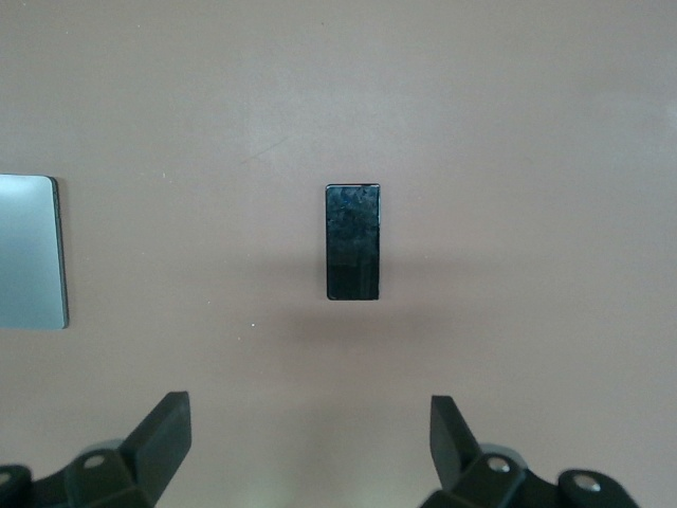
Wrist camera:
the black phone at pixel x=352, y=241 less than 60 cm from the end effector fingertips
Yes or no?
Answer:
Yes.
